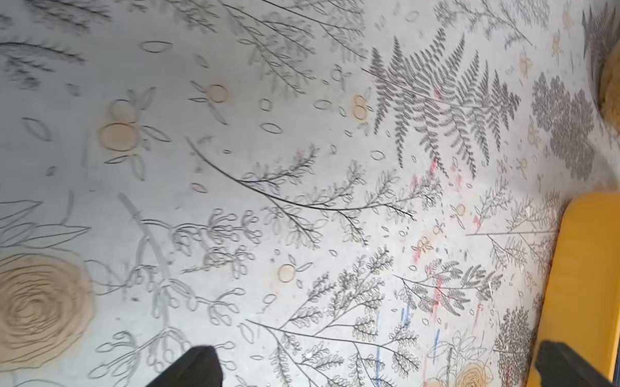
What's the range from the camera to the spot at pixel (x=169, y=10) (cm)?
15.7cm.

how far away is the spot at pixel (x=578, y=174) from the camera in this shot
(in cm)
31.2cm.

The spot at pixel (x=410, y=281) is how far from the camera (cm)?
22.2cm.

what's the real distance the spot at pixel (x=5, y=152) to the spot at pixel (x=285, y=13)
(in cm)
12.4cm.

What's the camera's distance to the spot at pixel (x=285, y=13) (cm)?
17.8cm.

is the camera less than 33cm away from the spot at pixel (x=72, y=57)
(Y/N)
Y.

